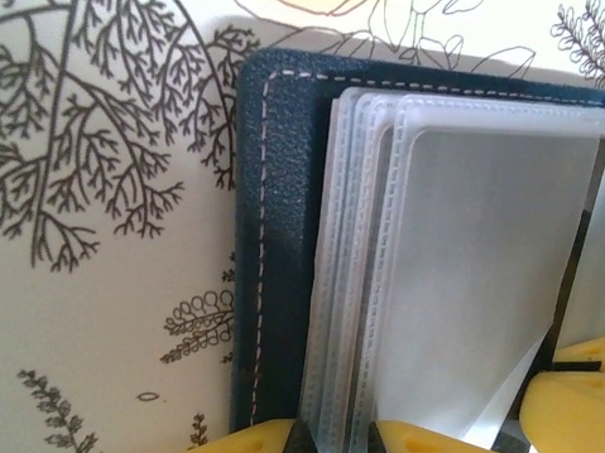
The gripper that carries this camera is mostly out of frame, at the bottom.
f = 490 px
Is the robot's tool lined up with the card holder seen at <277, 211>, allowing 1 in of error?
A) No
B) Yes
A) No
